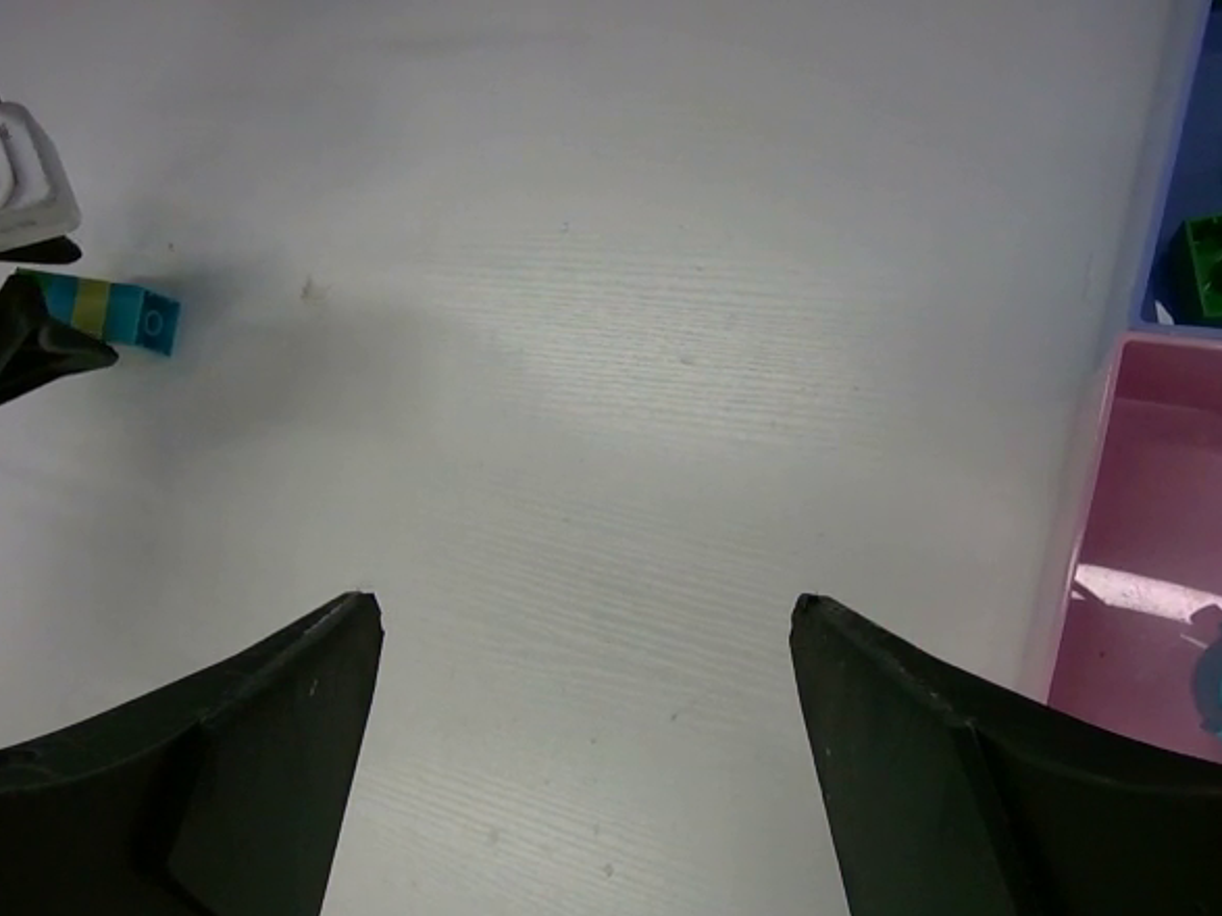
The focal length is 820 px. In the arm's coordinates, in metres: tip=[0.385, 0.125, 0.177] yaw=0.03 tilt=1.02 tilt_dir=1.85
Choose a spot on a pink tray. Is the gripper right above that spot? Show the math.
Pink tray: at (1160, 519)
Spot straight below the gripper: (767, 600)
Offset right in the picture ≈ 0.127 m
Offset up in the picture ≈ 0.025 m
Picture right, in the arm's axes = (cos(yaw), sin(yaw)) = (cos(0.03), sin(0.03)) = (1.000, 0.030)
Picture up, in the arm's axes = (-sin(yaw), cos(yaw)) = (-0.030, 1.000)
Move = offset right × picture right + offset up × picture up = 0.127 × (1.000, 0.030) + 0.025 × (-0.030, 1.000) = (0.126, 0.029) m
Target = tip + move = (0.385, 0.125) + (0.126, 0.029) = (0.511, 0.154) m
Distance to move = √(0.126² + 0.029²) = 0.129 m
Lined up (within 0.02 m)? 0.129 ≥ 0.02, so no
